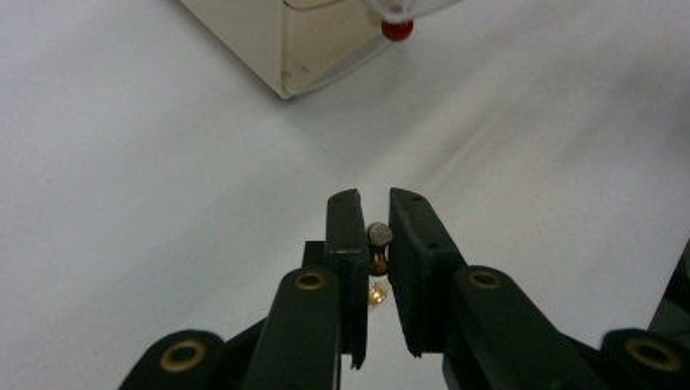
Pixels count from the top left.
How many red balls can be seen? Just one.
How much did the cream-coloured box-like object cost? The photo can't show that.
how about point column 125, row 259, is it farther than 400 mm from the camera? no
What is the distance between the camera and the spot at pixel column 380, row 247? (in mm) 99 mm
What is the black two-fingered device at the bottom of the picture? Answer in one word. Gripper
